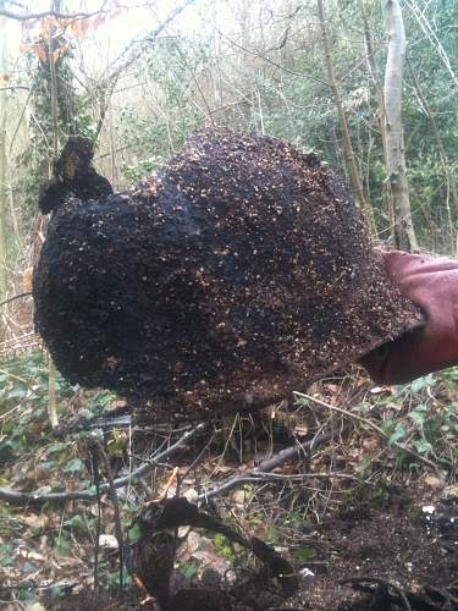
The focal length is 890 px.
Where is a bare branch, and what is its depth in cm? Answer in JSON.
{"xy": [269, 467], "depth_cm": 161.3}
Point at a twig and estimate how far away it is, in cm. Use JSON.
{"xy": [371, 427], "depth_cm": 160.4}
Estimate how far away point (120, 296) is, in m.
0.909
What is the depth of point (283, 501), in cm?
155.8
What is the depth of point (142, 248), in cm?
90.7
